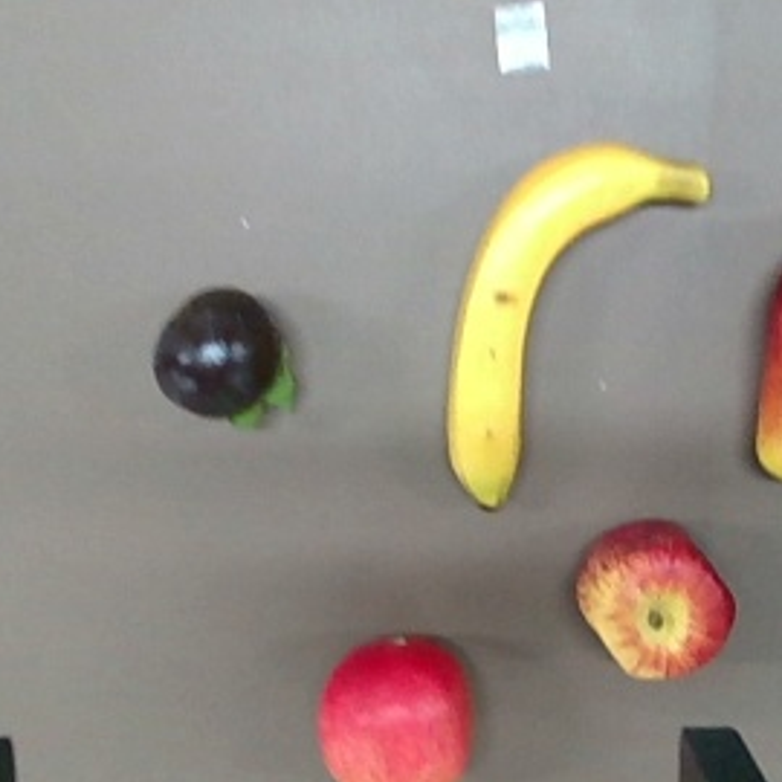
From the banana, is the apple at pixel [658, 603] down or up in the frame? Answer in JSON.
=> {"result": "down"}
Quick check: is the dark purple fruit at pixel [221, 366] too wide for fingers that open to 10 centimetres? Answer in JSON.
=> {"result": false}
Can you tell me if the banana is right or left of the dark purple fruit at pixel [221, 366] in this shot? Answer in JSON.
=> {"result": "right"}
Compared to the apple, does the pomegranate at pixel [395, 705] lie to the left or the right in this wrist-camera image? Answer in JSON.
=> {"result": "left"}
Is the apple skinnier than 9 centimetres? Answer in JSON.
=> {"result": true}
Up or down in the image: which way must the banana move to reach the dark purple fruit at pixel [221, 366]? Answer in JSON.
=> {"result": "down"}
